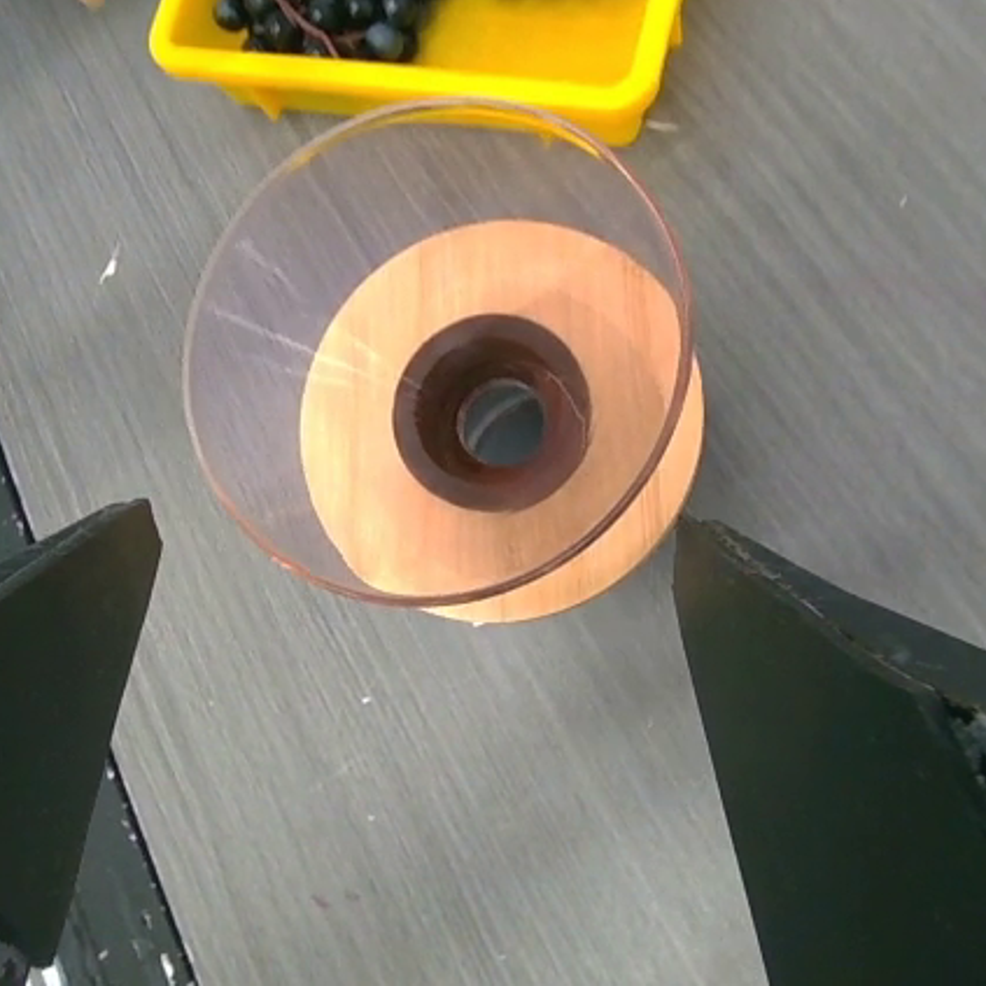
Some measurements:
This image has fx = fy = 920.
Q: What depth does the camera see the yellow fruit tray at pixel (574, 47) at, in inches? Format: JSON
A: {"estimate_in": 17.0}
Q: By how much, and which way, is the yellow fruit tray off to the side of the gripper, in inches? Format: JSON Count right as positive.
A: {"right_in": 2.8}
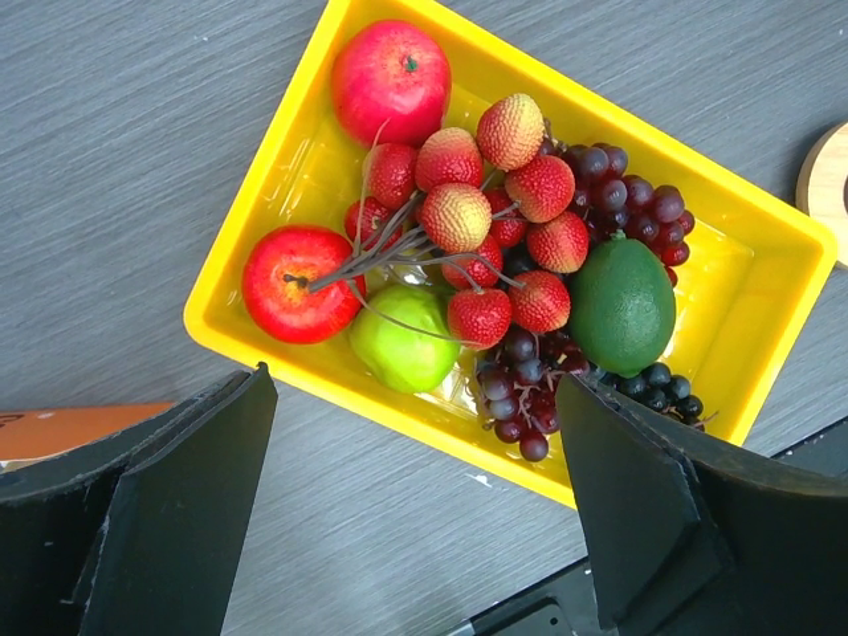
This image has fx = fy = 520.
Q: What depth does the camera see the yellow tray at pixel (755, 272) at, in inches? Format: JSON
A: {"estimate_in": 15.5}
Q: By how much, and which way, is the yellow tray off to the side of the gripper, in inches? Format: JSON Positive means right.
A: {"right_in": 10.1}
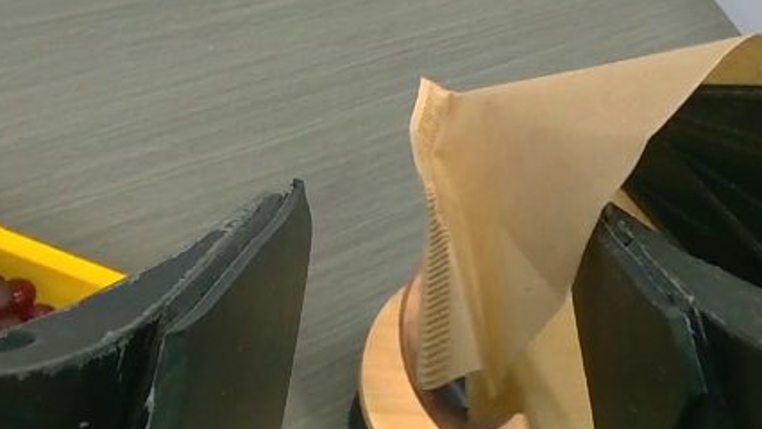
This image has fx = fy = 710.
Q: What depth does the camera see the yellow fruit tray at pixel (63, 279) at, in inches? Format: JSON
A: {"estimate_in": 16.5}
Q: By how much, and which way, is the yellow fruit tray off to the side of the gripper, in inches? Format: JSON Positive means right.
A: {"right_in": -9.1}
